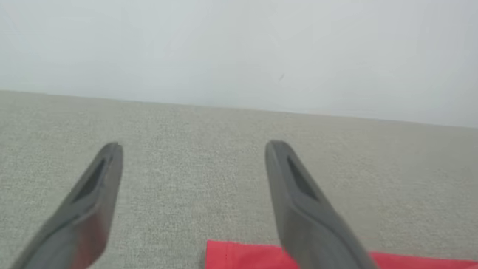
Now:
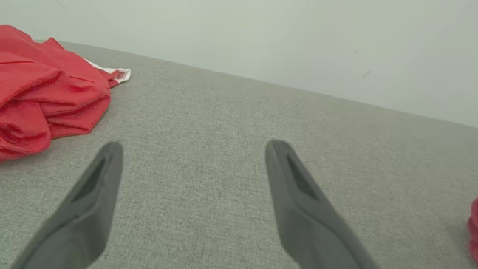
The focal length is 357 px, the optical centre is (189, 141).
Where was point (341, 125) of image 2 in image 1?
[249, 152]
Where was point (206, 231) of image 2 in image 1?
out of view
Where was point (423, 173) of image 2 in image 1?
[338, 199]
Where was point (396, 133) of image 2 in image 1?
[308, 150]
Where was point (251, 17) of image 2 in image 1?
[151, 32]
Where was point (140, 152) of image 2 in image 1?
out of view
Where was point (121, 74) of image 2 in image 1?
out of view
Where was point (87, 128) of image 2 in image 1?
out of view
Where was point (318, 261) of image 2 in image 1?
on the gripper
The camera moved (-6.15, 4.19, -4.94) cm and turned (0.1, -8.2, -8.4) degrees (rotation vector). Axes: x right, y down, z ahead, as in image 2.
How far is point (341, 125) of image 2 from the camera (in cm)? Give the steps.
Match in image 1: (249, 152)
Lens distortion: small
Without the rotation = (249, 152) rotated by (-0.1, 8.2, 8.4) degrees = (301, 166)
Shift in y = 166 − 125 = 41 px
Pixels from centre = 166 − 141 = 25 px
Depth = (focal length × move down − pixels from centre × move ahead) ÷ shift = (357 × 4.19 − 25 × (-4.94)) ÷ 41 = (1495.83 − (-123.5)) ÷ 41 = 1619.33 ÷ 41 = 39.5 cm
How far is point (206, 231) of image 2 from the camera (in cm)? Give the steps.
Match in image 1: out of view, so can't triangulate
Depth ≈ 24.0 cm
